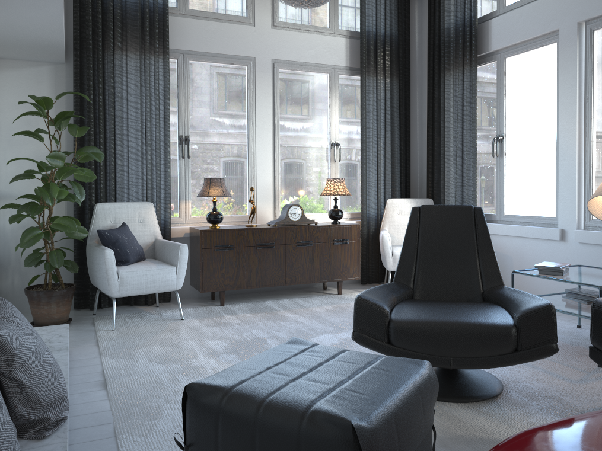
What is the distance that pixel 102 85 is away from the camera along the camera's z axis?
3988mm

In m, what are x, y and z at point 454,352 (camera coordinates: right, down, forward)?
(0.62, 0.52, 2.16)

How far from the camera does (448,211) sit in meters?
2.81

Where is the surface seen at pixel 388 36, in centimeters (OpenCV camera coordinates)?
(84, -182, 498)

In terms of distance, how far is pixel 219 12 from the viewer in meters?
4.46

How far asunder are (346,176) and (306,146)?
20.0 inches

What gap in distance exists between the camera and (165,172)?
166 inches

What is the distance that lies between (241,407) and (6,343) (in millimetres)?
753

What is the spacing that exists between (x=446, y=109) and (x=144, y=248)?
116 inches

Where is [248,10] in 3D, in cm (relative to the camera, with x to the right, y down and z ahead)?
(-46, -189, 454)

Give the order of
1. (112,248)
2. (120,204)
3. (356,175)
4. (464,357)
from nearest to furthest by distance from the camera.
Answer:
1. (464,357)
2. (112,248)
3. (120,204)
4. (356,175)

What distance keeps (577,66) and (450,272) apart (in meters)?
2.08

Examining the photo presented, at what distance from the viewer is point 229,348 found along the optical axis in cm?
302

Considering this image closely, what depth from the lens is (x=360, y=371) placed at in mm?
1552

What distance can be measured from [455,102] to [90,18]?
123 inches

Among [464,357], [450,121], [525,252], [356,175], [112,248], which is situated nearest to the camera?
[464,357]

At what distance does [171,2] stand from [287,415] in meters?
3.93

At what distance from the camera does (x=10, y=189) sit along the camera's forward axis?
3.90 m

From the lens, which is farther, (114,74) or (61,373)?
(114,74)

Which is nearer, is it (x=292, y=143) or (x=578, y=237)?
(x=578, y=237)

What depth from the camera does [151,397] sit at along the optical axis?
2322mm

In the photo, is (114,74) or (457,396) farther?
(114,74)

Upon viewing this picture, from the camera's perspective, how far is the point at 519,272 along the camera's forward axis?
3105 mm
